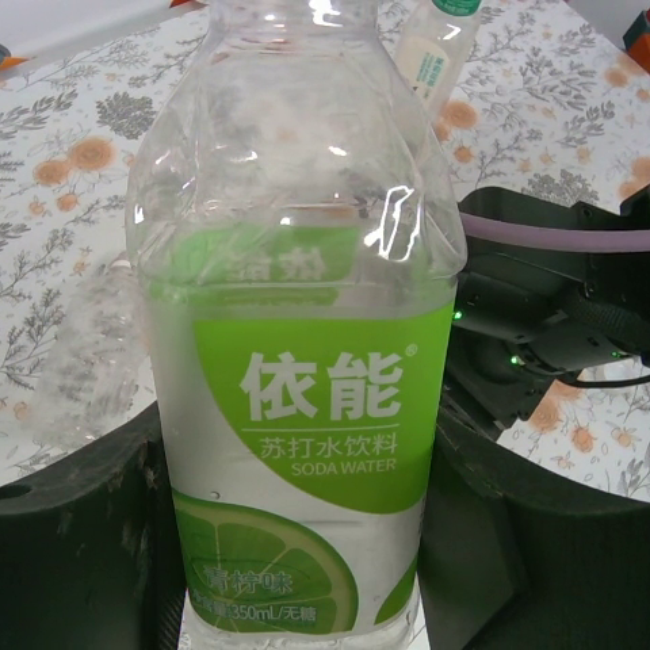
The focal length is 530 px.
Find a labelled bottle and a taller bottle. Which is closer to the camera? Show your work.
Labelled bottle: at (440, 30), depth ≈ 43.0 cm
Taller bottle: at (295, 240), depth ≈ 7.9 cm
Depths: 7.9 < 43.0
Answer: taller bottle
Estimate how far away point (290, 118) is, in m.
0.09
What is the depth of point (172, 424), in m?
0.10
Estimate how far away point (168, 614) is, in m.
0.10
